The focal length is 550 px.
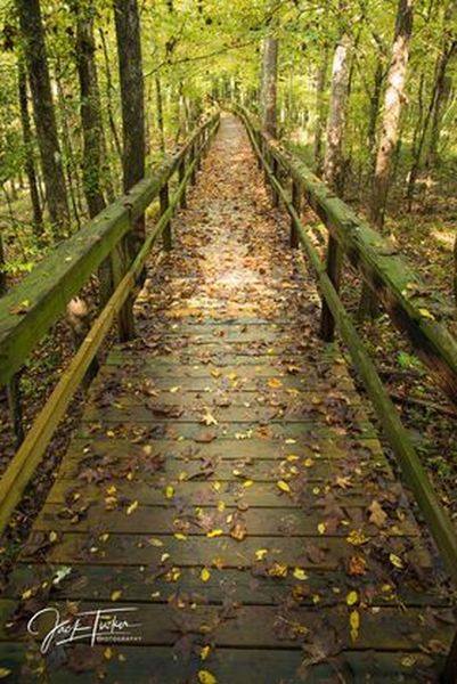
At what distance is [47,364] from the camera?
8484 millimetres

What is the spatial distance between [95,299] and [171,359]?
17.4ft

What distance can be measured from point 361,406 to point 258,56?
24296mm

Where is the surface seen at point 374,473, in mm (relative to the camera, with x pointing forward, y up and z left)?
(3475, -838, -929)

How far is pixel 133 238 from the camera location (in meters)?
6.44

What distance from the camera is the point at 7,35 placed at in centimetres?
656

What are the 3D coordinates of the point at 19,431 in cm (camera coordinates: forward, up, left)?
(414, -68, 158)

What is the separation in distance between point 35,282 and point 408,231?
41.2 feet

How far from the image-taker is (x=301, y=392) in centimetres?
441

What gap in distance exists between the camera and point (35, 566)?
2838 millimetres

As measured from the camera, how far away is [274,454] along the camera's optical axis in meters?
3.69

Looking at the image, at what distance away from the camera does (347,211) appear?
444 cm

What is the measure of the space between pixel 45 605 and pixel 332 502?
1652 millimetres

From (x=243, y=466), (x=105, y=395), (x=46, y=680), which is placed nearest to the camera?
(x=46, y=680)

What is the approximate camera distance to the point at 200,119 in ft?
111

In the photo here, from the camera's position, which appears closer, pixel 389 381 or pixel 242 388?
pixel 242 388

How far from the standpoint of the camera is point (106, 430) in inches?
157

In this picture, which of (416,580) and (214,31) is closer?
(416,580)

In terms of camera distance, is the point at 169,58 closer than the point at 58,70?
No

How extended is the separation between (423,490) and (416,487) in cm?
10

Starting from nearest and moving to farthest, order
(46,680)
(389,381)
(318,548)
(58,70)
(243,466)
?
1. (46,680)
2. (318,548)
3. (243,466)
4. (389,381)
5. (58,70)

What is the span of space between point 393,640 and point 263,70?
686 inches

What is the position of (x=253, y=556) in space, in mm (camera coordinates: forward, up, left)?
(2898, -1141, -133)
